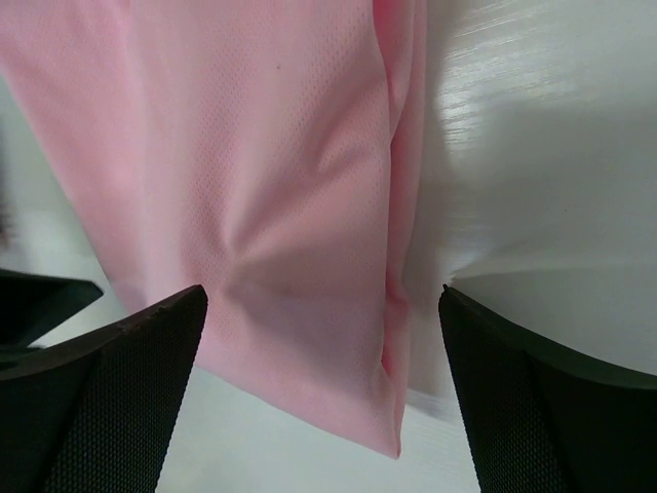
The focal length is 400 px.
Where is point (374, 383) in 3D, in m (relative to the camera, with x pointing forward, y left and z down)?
(0.148, -0.013, 0.052)

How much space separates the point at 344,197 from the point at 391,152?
0.83 inches

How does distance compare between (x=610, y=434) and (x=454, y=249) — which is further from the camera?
(x=454, y=249)

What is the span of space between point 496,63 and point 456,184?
0.037 m

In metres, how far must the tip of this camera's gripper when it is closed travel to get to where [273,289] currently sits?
0.020

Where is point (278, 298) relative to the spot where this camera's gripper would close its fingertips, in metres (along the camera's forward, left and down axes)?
(0.006, 0.017, 0.002)

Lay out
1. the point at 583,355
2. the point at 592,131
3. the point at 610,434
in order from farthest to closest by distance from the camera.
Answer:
1. the point at 592,131
2. the point at 583,355
3. the point at 610,434

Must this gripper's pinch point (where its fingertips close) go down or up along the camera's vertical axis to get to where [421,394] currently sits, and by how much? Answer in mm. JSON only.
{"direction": "down", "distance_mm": 46}

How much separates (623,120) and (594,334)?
64mm

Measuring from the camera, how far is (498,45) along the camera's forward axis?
0.111m

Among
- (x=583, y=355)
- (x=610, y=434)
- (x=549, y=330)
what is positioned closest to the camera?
(x=610, y=434)

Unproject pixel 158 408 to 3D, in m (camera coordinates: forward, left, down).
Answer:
(0.110, 0.050, 0.046)

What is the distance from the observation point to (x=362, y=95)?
0.118 metres

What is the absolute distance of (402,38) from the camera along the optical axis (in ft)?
0.375

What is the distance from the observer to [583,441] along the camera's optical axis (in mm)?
62

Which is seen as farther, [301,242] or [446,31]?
[301,242]

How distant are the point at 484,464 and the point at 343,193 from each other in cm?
8.6

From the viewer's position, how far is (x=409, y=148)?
131 millimetres

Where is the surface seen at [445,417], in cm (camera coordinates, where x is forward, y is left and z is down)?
(17.1, -4.6, 7.4)

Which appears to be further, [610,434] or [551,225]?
[551,225]

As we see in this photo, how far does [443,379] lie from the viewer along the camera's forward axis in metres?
0.164

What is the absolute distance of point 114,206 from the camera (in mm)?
212

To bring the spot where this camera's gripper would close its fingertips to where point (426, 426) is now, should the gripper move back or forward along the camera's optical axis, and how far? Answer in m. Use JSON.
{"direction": "forward", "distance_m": 0.030}

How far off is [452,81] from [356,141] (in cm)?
3.4

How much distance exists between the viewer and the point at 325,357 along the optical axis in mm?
153

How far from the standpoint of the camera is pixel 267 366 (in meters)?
0.166

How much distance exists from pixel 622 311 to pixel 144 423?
0.137 m
